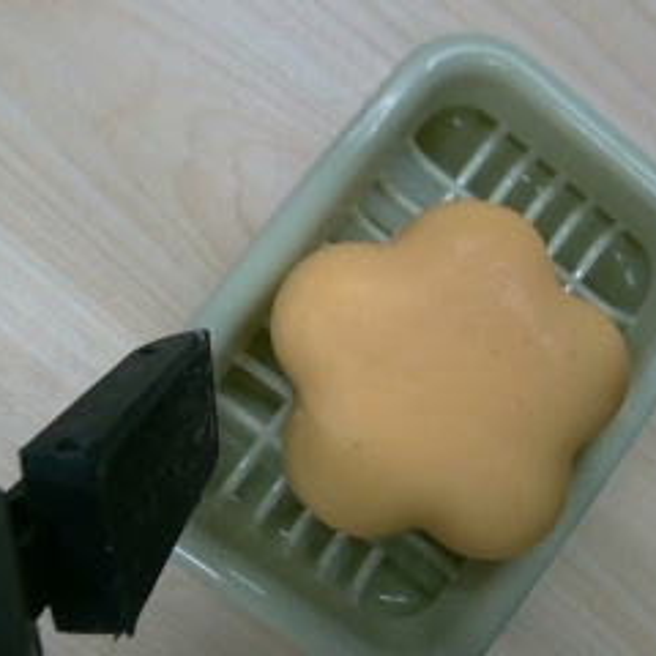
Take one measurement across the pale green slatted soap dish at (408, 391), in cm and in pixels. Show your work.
Actual size: about 12.5 cm
Opposite edges: (247, 609), (606, 124)
Size in pixels = sqrt((606 - 247)^2 + (609 - 124)^2) = 603 px
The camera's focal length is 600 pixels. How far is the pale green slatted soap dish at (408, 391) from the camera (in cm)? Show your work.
Distance from the camera = focal length * actual size / size in pixels = 600 * 12.5 / 603 = 12.4 cm
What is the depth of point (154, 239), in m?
0.142
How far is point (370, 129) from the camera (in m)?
0.117
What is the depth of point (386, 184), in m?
0.131
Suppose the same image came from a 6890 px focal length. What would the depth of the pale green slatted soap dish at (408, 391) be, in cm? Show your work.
Distance from the camera = focal length * actual size / size in pixels = 6890 * 12.5 / 603 = 142.8 cm
